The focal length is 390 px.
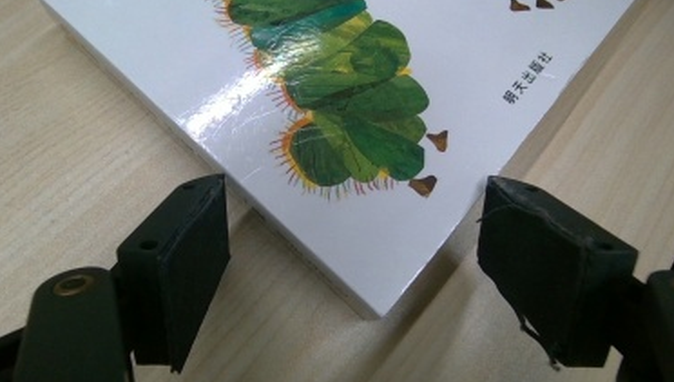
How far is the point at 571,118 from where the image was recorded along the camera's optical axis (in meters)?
0.135

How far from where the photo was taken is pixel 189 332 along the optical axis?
7.0 centimetres

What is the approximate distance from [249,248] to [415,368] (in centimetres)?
5.3

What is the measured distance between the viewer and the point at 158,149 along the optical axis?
0.371 ft

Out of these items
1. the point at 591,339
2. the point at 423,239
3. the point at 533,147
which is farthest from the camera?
the point at 533,147

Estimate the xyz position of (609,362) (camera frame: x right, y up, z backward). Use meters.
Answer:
(0.066, -0.042, -0.098)

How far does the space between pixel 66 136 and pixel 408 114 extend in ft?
0.321

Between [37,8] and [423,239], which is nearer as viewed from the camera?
[423,239]

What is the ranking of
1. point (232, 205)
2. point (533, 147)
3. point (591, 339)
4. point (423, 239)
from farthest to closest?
point (533, 147)
point (232, 205)
point (423, 239)
point (591, 339)

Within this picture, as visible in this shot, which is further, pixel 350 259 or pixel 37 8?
pixel 37 8

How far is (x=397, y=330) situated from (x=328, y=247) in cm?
3.5

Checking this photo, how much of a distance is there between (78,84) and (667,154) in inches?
7.57

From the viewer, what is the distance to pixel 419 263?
0.286ft

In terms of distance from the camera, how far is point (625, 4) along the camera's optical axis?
4.99 inches

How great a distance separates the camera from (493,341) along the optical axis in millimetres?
107

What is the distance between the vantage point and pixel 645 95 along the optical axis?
14.2 centimetres

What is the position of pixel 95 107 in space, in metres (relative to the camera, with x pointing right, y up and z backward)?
(-0.073, 0.025, -0.115)

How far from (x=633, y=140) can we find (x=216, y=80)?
13.6cm

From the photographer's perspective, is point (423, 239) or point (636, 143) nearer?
point (423, 239)

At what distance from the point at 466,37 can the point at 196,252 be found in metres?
0.091

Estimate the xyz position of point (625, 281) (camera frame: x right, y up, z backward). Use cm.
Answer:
(4.7, -1.5, -6.5)

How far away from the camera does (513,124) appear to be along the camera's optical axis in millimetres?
102

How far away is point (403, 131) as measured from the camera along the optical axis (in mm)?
97
